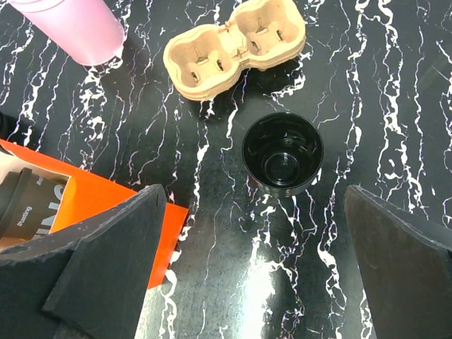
- the small black takeout coffee cup at (19, 195) offset from the jaw tips along pointing direction: 11.0 cm.
- the small black takeout coffee cup at (19, 195) offset from gripper (L/R): 27.3 cm left.
